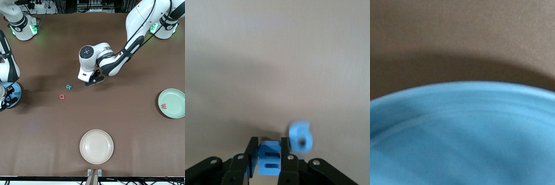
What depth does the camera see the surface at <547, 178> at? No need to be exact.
about 163 millimeters
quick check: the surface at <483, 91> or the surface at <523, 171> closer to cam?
the surface at <483, 91>
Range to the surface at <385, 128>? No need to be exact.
about 152 millimeters
